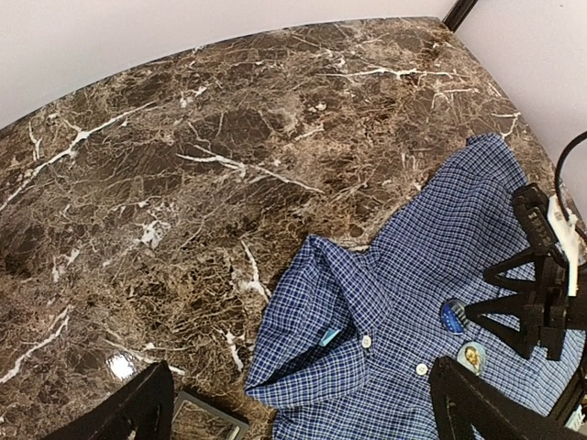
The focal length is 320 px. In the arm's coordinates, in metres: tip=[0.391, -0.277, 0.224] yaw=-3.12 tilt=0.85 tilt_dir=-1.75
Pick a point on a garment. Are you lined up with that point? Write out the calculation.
Garment: pixel (341, 390)
Going straight down, the gripper lands at: (249, 360)
Gap right in the image ≈ 0.084 m
Gap up in the image ≈ -0.031 m
Image right, in the arm's axes = (cos(yaw), sin(yaw)) = (cos(-3.12), sin(-3.12)) = (-1.000, -0.022)
Image up, in the arm's axes = (-sin(yaw), cos(yaw)) = (0.022, -1.000)
Move = gap right × image right + gap up × image up = 0.084 × (-1.000, -0.022) + (-0.031) × (0.022, -1.000) = (-0.085, 0.029) m
Goal = tip + move = (0.391, -0.277) + (-0.085, 0.029) = (0.306, -0.248) m
Distance to move = √((-0.085)² + 0.029²) = 0.090 m
Lined up (within 0.02 m)? 0.090 ≥ 0.02, so no
